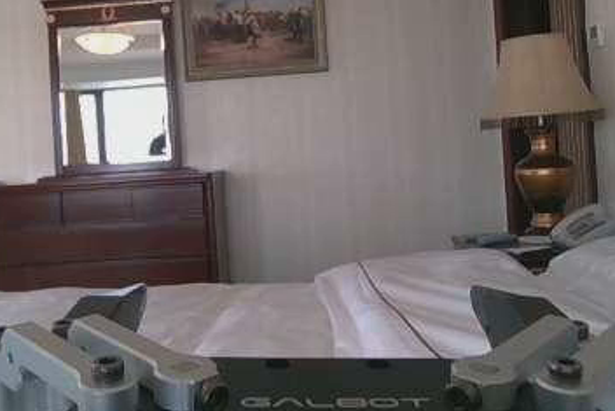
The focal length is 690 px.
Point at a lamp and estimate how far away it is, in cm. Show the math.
Position in the image: (540, 84)
Edges: (515, 37), (571, 188)
Span in the image = √((571 - 515)² + (188 - 37)²) = 161 px
Real span ≈ 56.8 cm
Distance from the camera = focal length × real span / span in the image = 690 × 56.8 / 161 = 243.4 cm
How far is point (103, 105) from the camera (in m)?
3.774
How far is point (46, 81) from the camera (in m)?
3.805
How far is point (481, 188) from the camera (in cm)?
372.2
